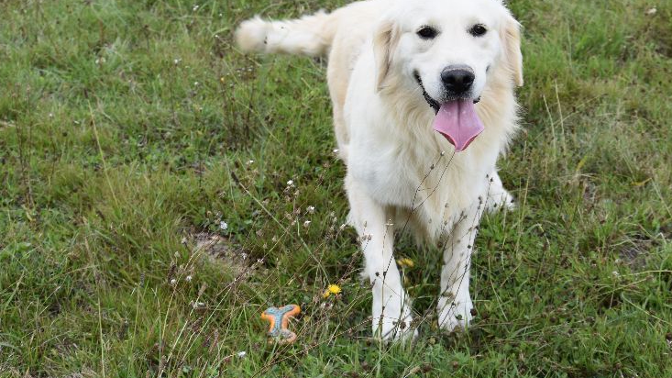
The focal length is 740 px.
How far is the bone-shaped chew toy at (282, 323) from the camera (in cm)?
242.8
